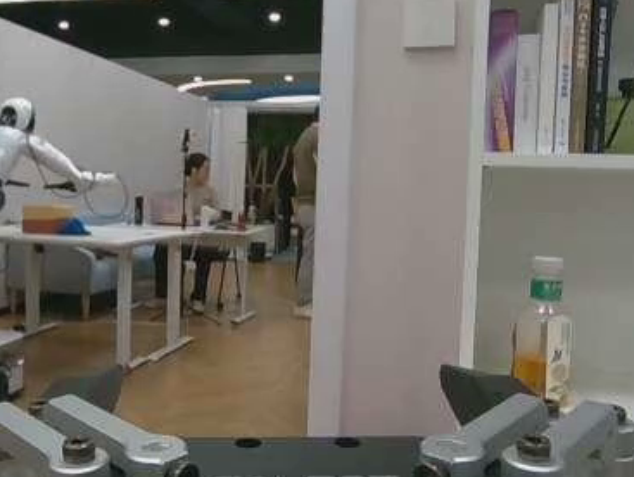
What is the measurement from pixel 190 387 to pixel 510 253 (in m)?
2.636

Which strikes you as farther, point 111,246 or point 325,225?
point 111,246

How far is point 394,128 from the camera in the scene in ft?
4.024

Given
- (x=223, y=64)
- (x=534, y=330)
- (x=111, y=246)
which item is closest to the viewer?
(x=534, y=330)

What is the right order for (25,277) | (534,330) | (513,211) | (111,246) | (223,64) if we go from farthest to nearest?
1. (223,64)
2. (25,277)
3. (111,246)
4. (513,211)
5. (534,330)

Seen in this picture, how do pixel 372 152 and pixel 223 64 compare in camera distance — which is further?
pixel 223 64

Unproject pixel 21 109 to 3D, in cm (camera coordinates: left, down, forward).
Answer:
(146.8, -64.2, 323.5)

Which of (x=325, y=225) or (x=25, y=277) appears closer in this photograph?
(x=325, y=225)

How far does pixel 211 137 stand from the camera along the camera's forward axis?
715.5 centimetres

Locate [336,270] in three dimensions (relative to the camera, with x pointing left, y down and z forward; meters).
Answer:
(-0.032, 0.056, 1.247)

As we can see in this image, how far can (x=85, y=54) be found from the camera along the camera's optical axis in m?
5.741

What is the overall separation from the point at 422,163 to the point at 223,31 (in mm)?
6627

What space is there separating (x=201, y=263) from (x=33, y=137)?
233.9 centimetres

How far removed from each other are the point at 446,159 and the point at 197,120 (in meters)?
6.910

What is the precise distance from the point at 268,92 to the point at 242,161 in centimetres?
78.9

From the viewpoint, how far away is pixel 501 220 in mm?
1187

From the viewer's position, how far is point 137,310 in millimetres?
5355

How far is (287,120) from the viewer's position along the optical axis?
684.6 cm

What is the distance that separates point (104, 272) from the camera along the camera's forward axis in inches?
194.34

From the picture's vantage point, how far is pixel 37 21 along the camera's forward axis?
24.808 ft

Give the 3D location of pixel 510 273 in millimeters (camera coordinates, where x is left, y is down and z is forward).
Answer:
(-324, 58, 1191)

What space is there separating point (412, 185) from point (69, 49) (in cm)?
506.0

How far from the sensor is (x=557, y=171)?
112.9 cm
